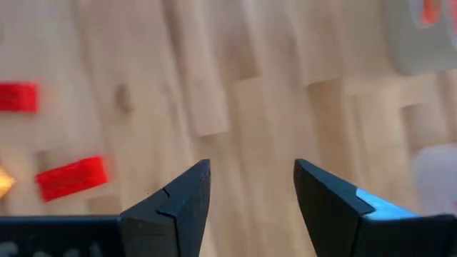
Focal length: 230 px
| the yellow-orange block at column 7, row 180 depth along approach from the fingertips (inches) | 5 |
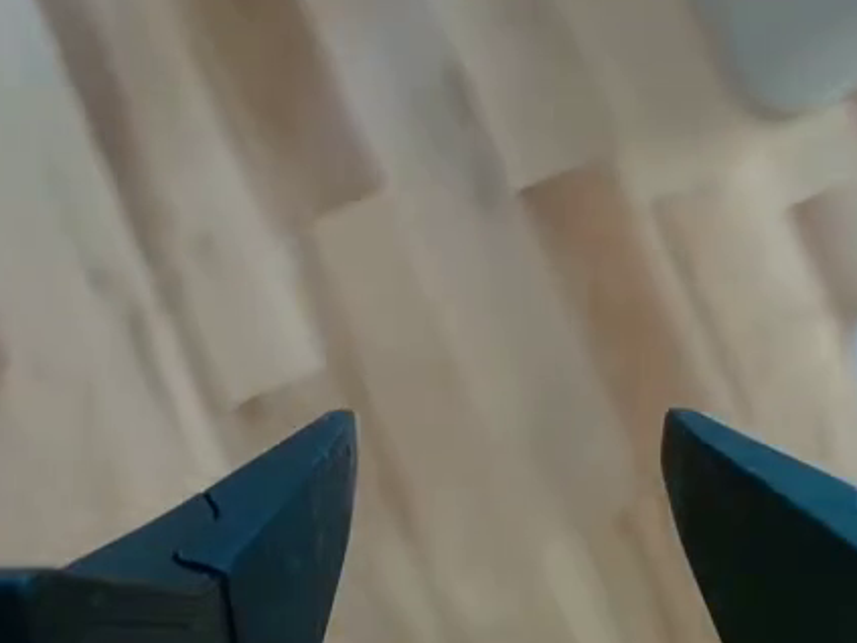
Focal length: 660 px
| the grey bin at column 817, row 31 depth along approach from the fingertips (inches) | 5 |
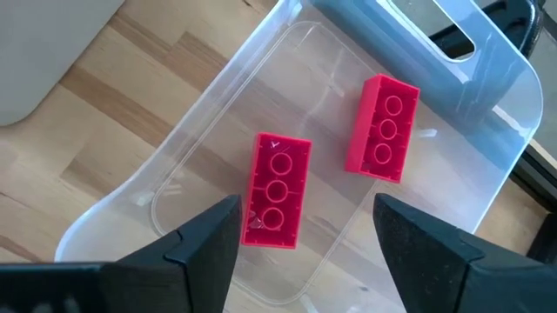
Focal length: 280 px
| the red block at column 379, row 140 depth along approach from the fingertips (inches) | 3 |
